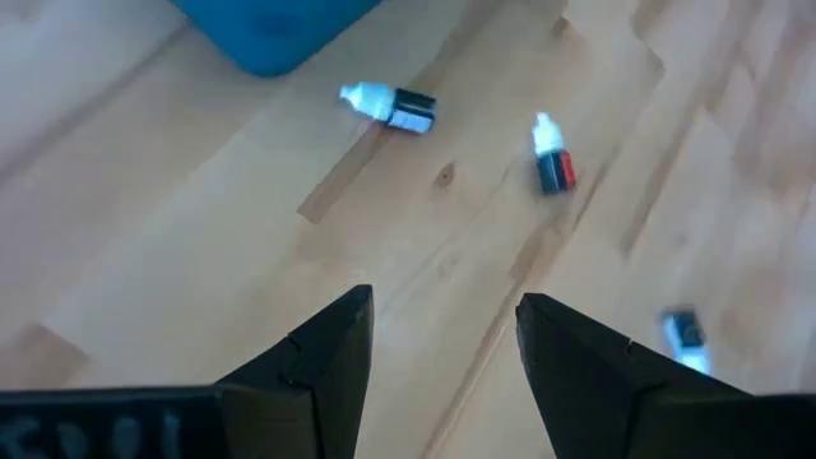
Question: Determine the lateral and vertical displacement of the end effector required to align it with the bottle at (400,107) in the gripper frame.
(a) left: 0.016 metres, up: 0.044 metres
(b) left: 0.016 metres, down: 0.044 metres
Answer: (a) left: 0.016 metres, up: 0.044 metres

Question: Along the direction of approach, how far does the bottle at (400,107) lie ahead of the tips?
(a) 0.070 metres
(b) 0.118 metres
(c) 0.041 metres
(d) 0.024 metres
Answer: (b) 0.118 metres

